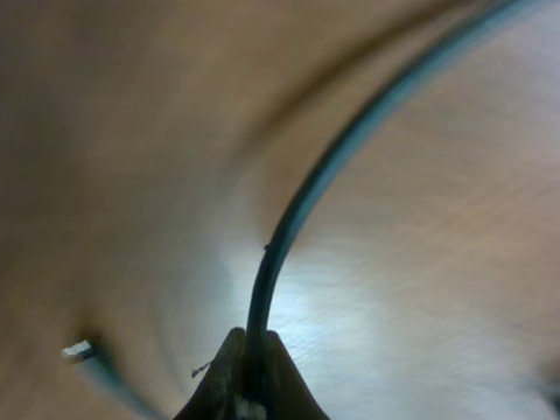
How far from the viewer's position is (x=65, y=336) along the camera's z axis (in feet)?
0.47

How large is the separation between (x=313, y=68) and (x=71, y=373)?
0.544 ft

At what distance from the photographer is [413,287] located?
10.3cm

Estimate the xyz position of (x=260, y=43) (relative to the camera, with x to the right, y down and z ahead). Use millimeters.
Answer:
(-4, -31, 70)

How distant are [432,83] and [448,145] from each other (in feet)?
0.04

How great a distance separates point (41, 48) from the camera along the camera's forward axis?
2.95 inches

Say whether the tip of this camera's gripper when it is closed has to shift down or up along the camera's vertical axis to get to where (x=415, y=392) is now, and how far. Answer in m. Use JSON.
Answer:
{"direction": "down", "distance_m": 0.029}

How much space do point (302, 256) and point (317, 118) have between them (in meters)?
0.04

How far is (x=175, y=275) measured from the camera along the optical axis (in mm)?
113

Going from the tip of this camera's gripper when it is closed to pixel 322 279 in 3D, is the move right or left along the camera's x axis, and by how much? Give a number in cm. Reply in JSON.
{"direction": "right", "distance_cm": 1.7}

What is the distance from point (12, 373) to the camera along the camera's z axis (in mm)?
171

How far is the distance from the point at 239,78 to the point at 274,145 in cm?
1.6

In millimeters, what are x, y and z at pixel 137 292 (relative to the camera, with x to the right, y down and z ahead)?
(-46, 27, 120)

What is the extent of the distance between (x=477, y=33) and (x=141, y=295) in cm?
11.2

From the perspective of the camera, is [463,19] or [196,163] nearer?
[463,19]

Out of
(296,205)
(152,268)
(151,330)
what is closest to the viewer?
(296,205)

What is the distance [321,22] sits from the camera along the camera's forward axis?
0.07 meters

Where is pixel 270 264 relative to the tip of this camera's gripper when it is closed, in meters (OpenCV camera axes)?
(0.003, -0.021, 0.001)

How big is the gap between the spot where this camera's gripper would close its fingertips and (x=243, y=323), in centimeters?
2.9

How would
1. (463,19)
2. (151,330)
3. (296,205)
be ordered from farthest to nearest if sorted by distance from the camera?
(151,330), (296,205), (463,19)

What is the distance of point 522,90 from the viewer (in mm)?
70

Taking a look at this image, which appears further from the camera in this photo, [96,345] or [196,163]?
[96,345]

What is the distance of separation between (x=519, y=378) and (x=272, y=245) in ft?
0.30

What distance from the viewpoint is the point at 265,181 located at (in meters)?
0.09

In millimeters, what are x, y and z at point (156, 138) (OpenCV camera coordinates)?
(-28, -16, 85)

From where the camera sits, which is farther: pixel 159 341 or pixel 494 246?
pixel 159 341

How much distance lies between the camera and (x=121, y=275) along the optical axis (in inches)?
4.56
